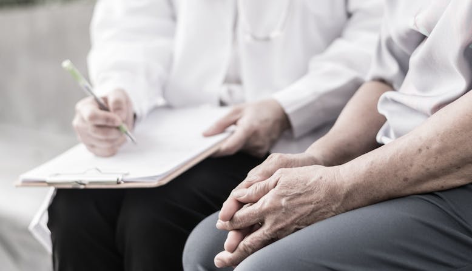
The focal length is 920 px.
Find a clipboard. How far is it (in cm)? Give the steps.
Position in the image: (141, 159)
Edge pixels: (17, 186), (230, 131)
Span in the image = sqrt((230 - 17)^2 + (186 - 131)^2) = 220 px
True span ≈ 29.9 cm
Distance = focal length * true span / span in the image = 920 * 29.9 / 220 = 125.0 cm
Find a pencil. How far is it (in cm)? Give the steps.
Position in the image: (91, 93)
Edge pixels: (64, 60), (136, 143)
Span in the image = sqrt((136 - 64)^2 + (143 - 60)^2) = 110 px
True span ≈ 15.0 cm
Distance = focal length * true span / span in the image = 920 * 15.0 / 110 = 125.5 cm
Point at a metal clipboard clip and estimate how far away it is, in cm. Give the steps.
Position in the image: (87, 178)
Edge pixels: (46, 180), (128, 173)
Span in the image = sqrt((128 - 46)^2 + (180 - 173)^2) = 82 px
True span ≈ 10.7 cm
Distance = focal length * true span / span in the image = 920 * 10.7 / 82 = 120.0 cm
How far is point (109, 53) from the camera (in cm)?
145.4
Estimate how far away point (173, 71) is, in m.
1.469
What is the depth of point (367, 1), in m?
1.350
